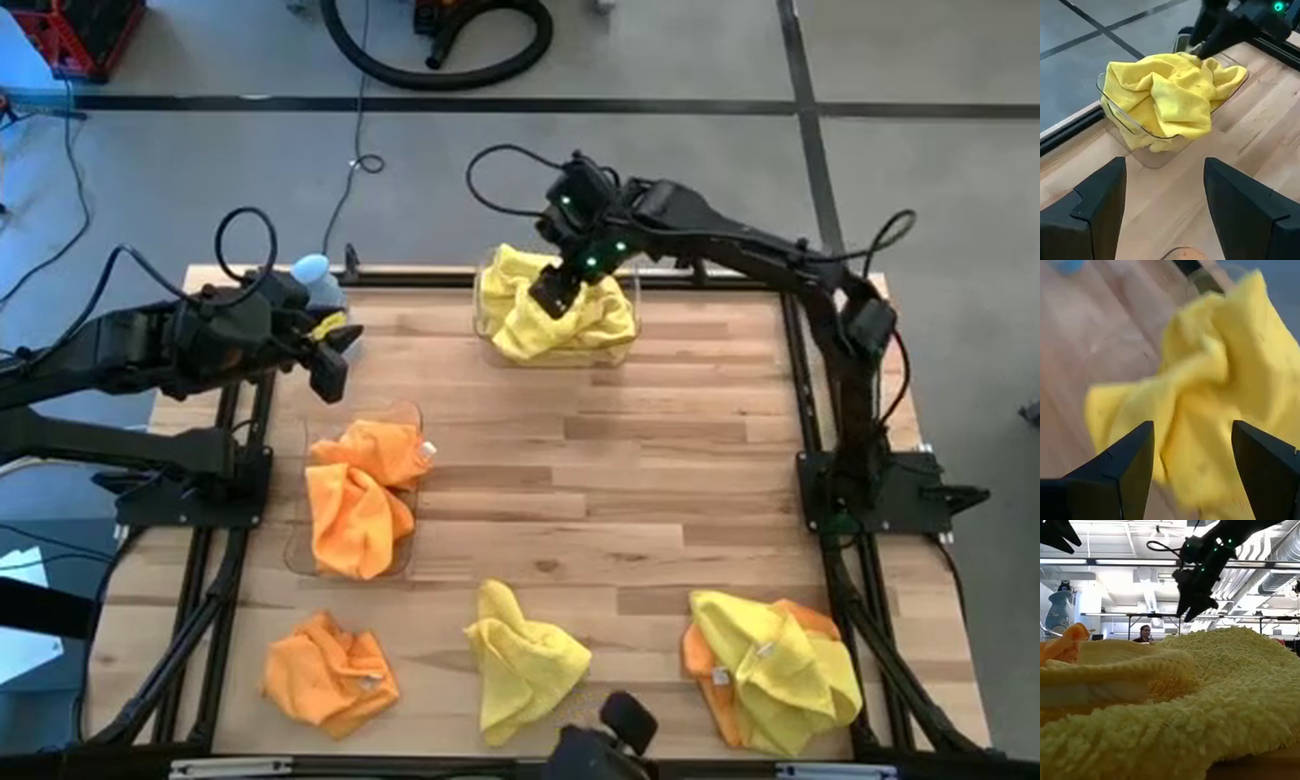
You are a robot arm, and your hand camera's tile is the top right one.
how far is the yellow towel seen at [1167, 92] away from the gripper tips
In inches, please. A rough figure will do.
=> Around 12 in to the yellow towel seen at [1167, 92].
